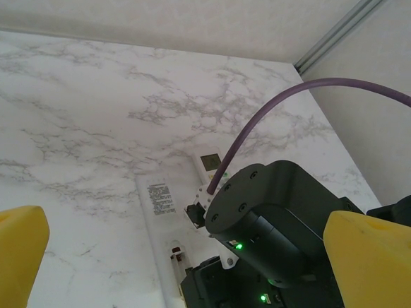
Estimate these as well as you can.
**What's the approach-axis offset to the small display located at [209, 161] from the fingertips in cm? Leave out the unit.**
31.1

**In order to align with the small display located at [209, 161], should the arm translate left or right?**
right

